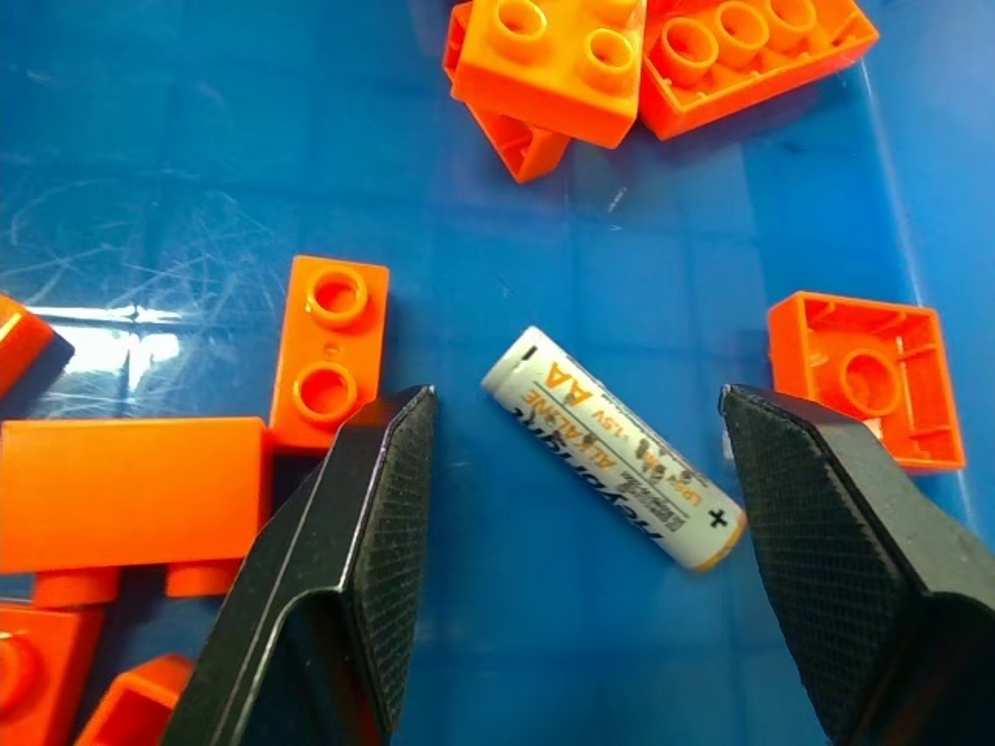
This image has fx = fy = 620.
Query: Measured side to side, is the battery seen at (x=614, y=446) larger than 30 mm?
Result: nope
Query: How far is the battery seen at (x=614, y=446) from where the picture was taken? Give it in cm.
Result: 10.5
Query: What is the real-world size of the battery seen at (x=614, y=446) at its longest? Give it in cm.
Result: 5.1
